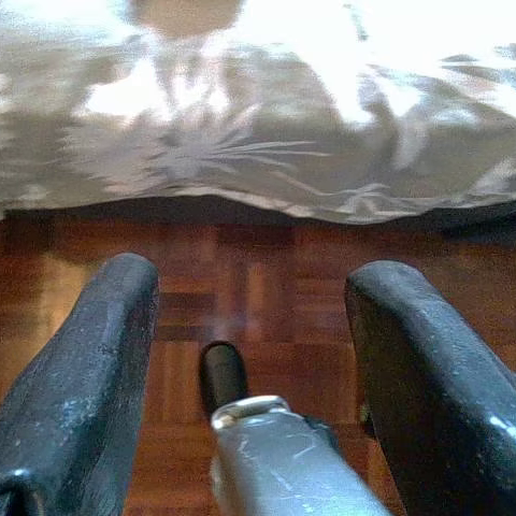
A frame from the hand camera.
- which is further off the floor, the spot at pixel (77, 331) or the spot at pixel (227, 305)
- It's the spot at pixel (77, 331).
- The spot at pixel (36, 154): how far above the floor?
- It's 0.379 m up.
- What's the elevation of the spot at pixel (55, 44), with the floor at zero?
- It's 0.428 m up.
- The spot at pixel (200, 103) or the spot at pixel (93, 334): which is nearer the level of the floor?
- It's the spot at pixel (200, 103).
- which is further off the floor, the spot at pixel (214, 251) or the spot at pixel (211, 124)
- The spot at pixel (211, 124) is higher.
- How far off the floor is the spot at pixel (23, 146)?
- Its height is 0.388 m.
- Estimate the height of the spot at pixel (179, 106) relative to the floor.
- It's 0.415 m up.
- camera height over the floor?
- It's 0.692 m up.
